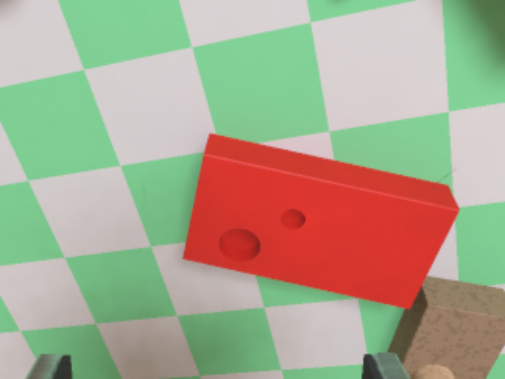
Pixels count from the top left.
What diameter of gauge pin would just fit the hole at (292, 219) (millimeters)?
10
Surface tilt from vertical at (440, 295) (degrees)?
0
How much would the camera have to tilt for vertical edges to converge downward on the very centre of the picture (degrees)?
34
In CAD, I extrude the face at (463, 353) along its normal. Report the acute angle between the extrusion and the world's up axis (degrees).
0
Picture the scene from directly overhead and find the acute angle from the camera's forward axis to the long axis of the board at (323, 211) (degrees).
82
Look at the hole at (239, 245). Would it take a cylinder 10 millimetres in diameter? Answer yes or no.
yes
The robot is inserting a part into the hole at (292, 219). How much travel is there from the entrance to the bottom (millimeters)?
6
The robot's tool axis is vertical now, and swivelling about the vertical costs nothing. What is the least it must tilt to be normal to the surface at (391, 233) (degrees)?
0
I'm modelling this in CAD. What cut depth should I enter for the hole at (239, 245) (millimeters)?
8
